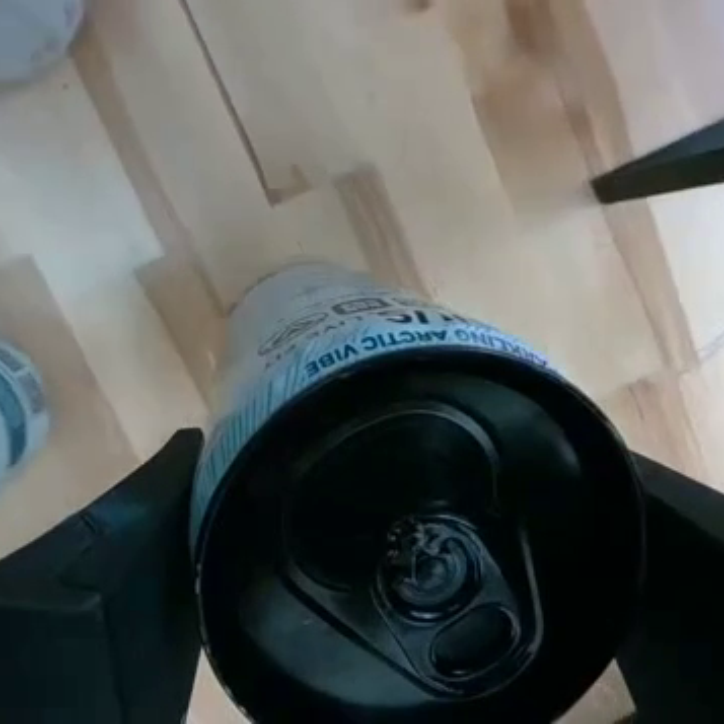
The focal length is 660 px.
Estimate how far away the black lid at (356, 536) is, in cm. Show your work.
True span ≈ 5.4 cm
Edges: (201, 536), (639, 536)
Span in the image = 639 − 201 = 438 px
Distance = focal length × true span ÷ span in the image = 660 × 5.4 ÷ 438 = 8.1 cm
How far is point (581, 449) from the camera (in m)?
0.080
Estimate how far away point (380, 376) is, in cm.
7.6
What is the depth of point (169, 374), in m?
0.254
